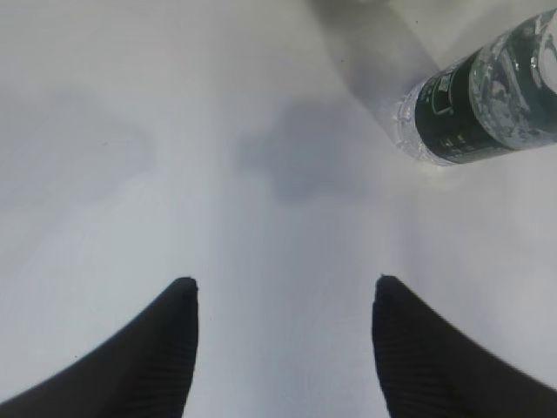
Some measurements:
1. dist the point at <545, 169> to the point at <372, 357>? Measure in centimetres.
17
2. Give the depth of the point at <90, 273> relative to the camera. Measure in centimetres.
24
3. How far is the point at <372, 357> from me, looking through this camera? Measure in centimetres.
27
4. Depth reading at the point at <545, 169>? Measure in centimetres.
30
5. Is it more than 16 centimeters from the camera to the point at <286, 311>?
Yes
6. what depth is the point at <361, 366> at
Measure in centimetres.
27
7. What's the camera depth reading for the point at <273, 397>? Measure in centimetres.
26
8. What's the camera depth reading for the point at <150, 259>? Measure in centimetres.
24
